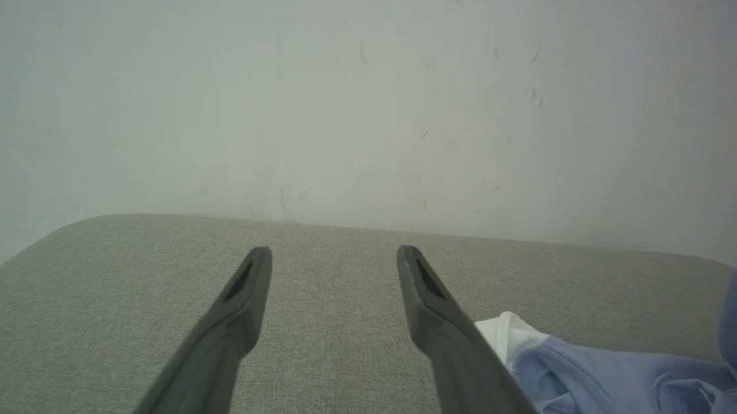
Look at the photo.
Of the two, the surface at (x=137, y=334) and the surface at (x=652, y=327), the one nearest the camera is the surface at (x=137, y=334).
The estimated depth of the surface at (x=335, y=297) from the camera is 30.6 cm.
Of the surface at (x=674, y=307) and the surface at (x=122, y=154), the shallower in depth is the surface at (x=674, y=307).
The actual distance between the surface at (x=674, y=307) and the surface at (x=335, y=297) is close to 37.1 cm.
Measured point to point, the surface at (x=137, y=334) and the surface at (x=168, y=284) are 6.6 cm apart.
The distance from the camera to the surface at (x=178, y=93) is 49.7 cm.
